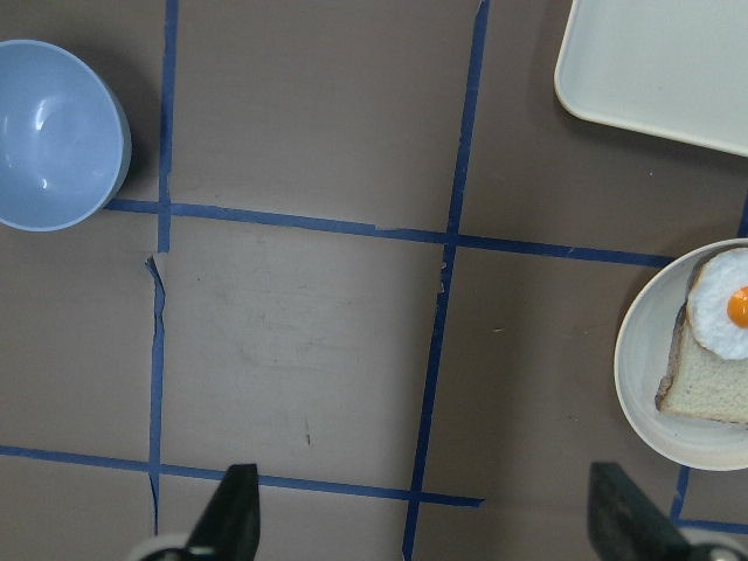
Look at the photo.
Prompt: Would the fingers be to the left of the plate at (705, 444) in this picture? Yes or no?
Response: yes

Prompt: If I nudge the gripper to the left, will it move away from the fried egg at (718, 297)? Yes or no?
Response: yes

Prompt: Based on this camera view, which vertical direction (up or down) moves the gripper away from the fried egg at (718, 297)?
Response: down

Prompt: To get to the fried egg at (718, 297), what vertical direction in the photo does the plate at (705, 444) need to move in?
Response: up

